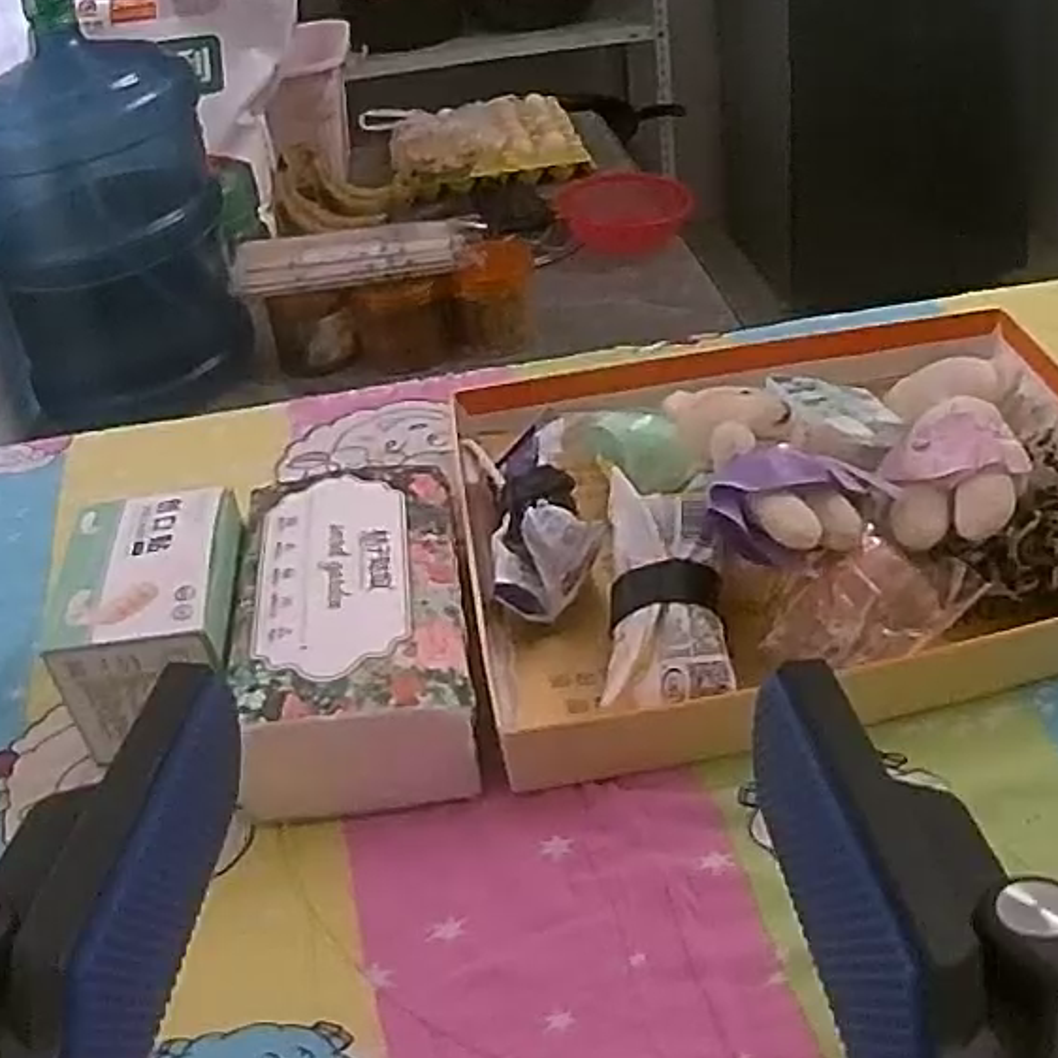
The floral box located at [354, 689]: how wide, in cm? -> 8.4cm
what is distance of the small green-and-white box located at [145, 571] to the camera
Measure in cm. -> 42.2cm
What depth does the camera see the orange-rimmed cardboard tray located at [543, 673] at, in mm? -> 444mm
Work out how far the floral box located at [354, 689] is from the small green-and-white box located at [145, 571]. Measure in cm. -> 10.4cm
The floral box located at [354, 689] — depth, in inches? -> 14.7in
